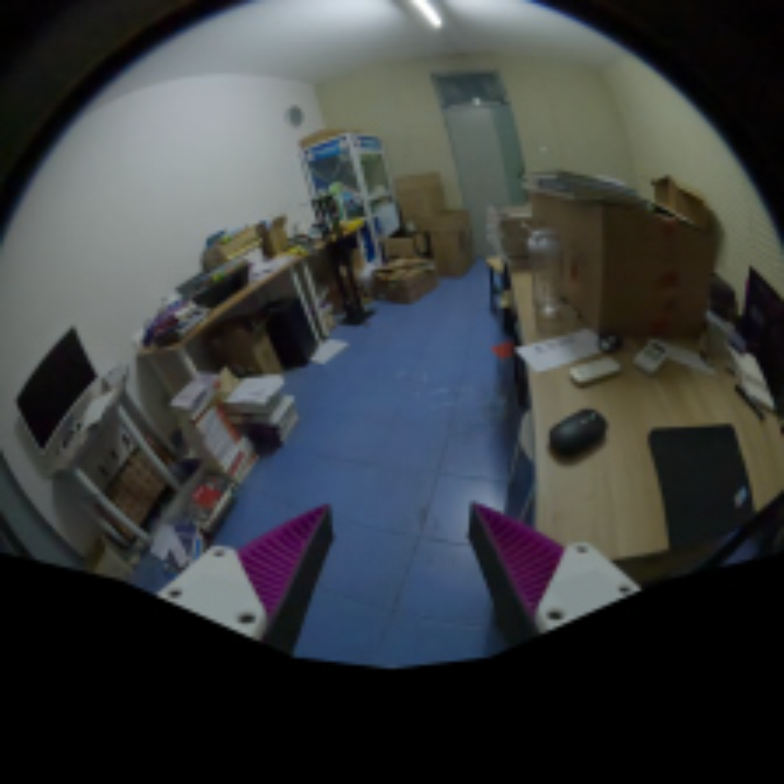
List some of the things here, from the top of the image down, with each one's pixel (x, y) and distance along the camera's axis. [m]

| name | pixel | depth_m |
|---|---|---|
| stack of books | [554, 183] | 0.457 |
| large cardboard box | [418, 197] | 2.781 |
| clear plastic bottle | [544, 246] | 0.569 |
| large cardboard box | [453, 253] | 2.950 |
| large cardboard box | [404, 281] | 2.622 |
| white paper sheet | [330, 348] | 2.354 |
| large cardboard box | [243, 348] | 1.857 |
| white paper sheet | [561, 351] | 0.562 |
| white remote control | [600, 369] | 0.477 |
| stack of books | [260, 407] | 1.455 |
| black computer mouse | [579, 432] | 0.368 |

